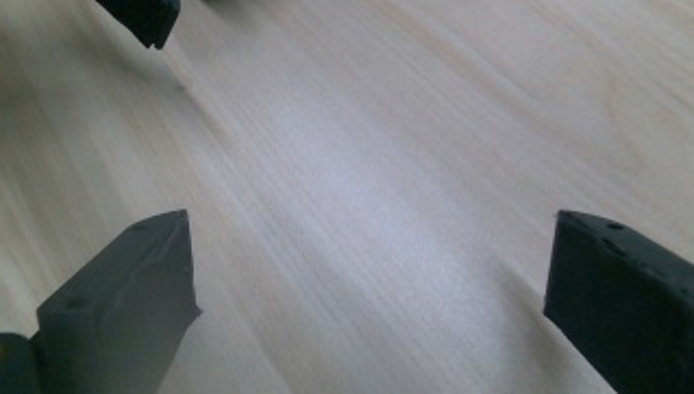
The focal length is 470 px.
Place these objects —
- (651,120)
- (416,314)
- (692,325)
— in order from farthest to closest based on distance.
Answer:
(651,120) > (416,314) > (692,325)

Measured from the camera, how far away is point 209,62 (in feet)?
0.529

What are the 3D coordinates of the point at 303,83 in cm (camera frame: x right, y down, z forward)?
(-1.4, -3.6, 15.3)

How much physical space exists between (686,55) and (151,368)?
0.168 metres

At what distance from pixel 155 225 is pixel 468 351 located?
0.249 ft

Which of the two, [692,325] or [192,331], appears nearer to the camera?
[692,325]

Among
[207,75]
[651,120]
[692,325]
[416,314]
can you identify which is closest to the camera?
[692,325]

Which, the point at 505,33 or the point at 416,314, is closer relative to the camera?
the point at 416,314

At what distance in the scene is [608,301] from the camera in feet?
0.254

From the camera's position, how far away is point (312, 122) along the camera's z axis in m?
0.146

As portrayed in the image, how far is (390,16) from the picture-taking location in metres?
0.164

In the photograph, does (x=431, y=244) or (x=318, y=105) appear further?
(x=318, y=105)

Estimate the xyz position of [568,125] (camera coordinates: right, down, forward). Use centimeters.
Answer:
(6.4, -2.1, 13.9)

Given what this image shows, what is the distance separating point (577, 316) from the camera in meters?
0.085

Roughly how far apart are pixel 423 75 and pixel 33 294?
0.430 feet

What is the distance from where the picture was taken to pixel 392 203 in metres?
0.131

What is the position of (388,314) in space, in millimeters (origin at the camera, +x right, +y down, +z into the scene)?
(10, 29, 117)

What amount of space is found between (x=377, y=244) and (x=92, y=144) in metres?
0.097

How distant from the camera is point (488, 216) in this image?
0.418 feet

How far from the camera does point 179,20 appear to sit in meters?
0.172

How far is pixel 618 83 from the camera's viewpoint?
14.4 cm

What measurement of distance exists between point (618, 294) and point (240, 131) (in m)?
0.110
